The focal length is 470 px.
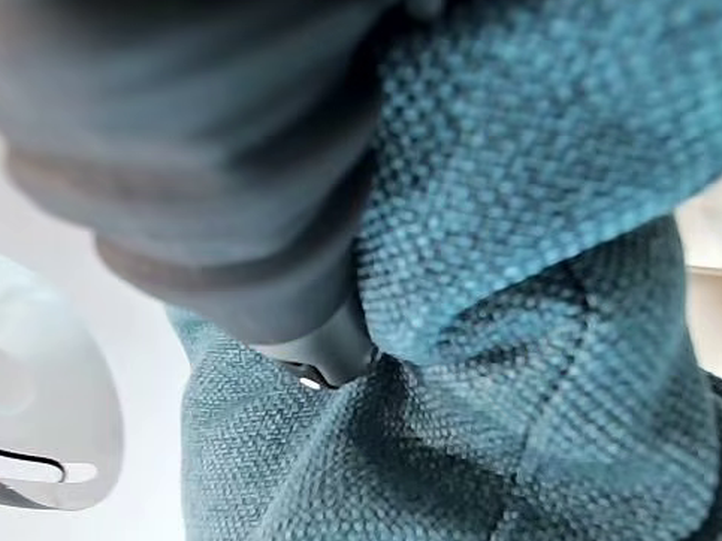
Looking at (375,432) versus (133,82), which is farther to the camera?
(375,432)

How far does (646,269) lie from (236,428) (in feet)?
0.279

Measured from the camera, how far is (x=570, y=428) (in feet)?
0.216

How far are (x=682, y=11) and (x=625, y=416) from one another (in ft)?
0.162

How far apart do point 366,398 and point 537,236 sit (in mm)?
39

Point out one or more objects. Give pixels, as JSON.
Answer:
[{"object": "teal fabric", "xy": [558, 395]}]

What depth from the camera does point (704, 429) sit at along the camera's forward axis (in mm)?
67

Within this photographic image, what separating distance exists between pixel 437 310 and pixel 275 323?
0.023 meters

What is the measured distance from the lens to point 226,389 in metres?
0.106

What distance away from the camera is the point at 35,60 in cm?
4.6

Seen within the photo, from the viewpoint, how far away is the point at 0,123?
2.09 inches

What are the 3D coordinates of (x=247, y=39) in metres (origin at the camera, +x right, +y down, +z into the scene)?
(-0.011, -0.022, 0.048)

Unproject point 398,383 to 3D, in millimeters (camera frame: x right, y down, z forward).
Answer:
(6, 19, 78)

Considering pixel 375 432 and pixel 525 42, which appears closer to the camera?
pixel 525 42

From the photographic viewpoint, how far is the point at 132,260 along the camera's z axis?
62 mm

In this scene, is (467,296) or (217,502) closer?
(467,296)

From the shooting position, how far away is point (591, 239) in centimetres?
6.2

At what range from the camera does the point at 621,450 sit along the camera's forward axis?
6.6 centimetres
